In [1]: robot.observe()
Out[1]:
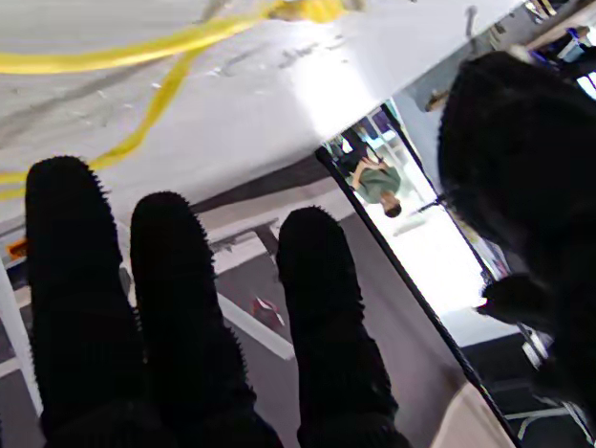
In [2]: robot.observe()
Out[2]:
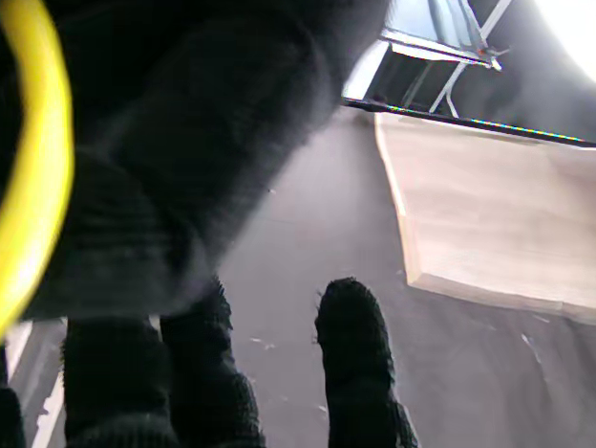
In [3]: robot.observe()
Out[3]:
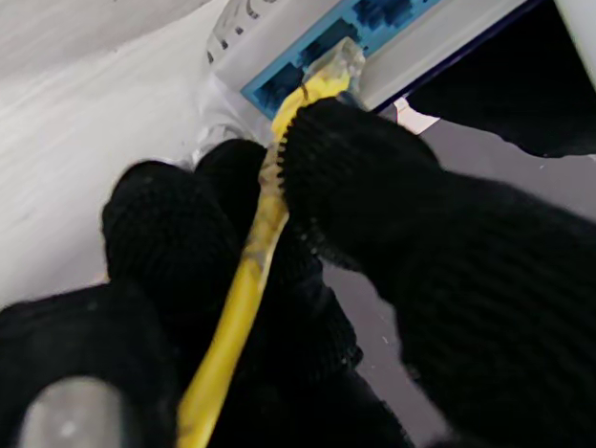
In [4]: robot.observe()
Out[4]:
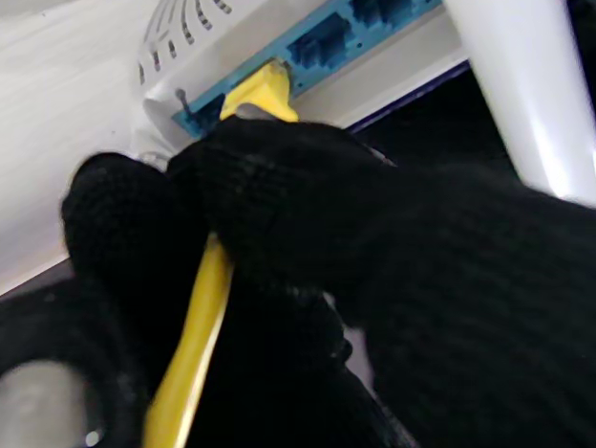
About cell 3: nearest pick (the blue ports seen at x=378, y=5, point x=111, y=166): the blue ports seen at x=378, y=5
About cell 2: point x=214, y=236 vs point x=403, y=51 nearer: point x=214, y=236
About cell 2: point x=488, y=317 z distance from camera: 82 centimetres
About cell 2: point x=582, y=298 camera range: 90 centimetres
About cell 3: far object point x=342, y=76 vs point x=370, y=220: point x=342, y=76
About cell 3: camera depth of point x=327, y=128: 9 centimetres
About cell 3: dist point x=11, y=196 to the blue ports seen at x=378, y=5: 18 centimetres
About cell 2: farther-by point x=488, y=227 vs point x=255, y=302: 24 centimetres
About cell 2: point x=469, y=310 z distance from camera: 82 centimetres
